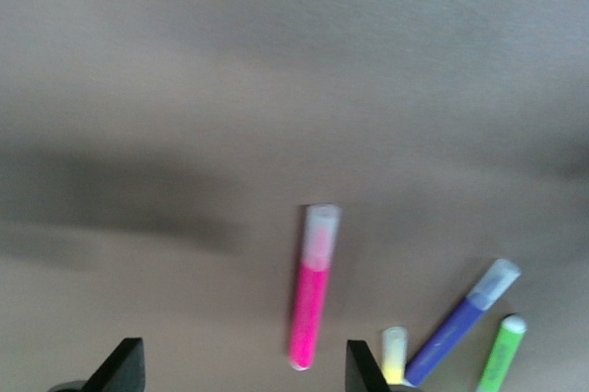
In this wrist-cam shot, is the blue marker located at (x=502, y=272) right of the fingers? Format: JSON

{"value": true}

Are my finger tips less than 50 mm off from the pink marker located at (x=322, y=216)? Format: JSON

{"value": false}

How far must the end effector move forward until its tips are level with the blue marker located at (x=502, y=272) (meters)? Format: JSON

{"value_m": 0.088}

